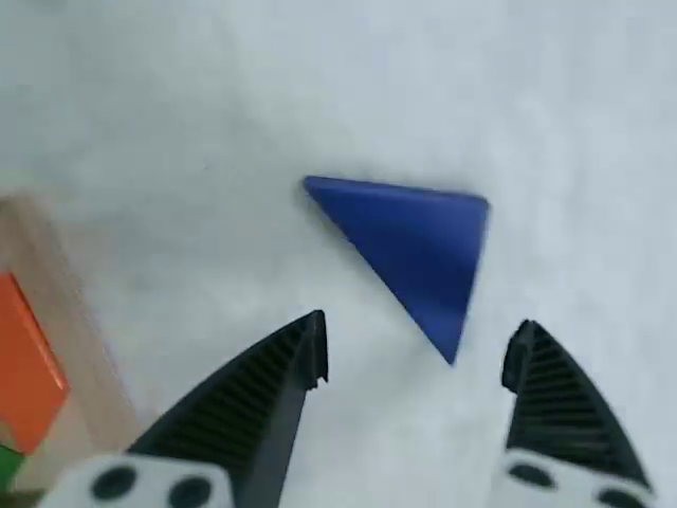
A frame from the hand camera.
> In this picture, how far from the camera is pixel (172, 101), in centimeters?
That's 11.6 centimeters.
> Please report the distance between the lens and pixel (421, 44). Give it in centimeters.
Pixel (421, 44) sits about 10.9 centimeters away.
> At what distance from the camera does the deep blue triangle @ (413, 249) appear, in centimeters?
I'd say 12.2 centimeters.
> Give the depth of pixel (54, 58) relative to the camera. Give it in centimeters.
It's 11.3 centimeters away.
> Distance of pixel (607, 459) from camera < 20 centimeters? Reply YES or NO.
YES
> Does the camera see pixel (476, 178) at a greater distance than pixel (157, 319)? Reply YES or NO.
NO
